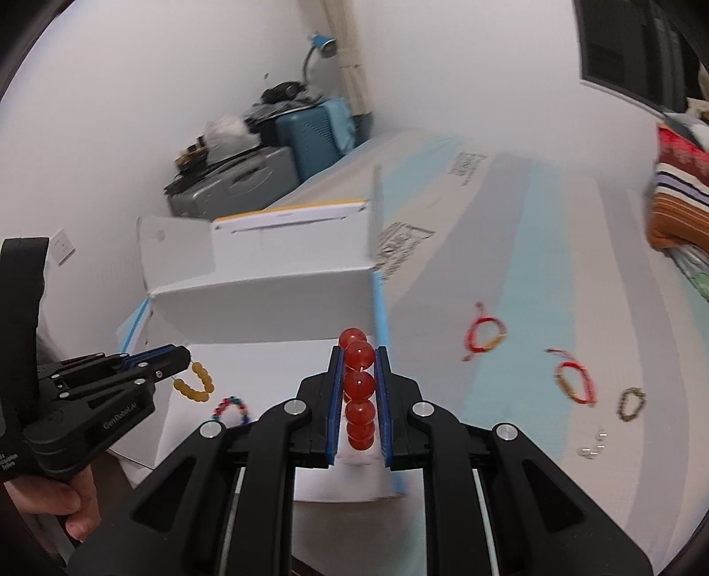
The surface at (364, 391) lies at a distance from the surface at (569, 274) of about 54.2 centimeters.
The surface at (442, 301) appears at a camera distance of 42.1 centimeters.
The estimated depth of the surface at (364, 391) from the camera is 10.8 centimeters.
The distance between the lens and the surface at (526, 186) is 73.6 centimeters.
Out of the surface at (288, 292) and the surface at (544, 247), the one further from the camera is the surface at (544, 247).
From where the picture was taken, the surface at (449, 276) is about 46.7 centimeters away.
